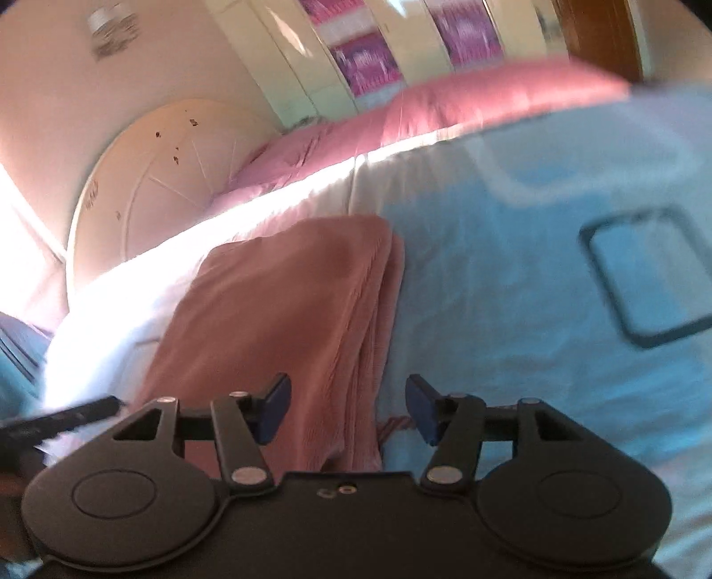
### What's the range from the camera to the surface at column 115, row 156? Give it in cm. Round it. Format: JSON
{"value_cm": 101}

### What's the range from the camera to the cream headboard at pixel column 156, row 178? Give it in cm. Round it. Format: JSON
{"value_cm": 121}

### What's the range from the camera to the surface at column 109, row 365? Give it in cm. Round it. Format: JSON
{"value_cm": 43}

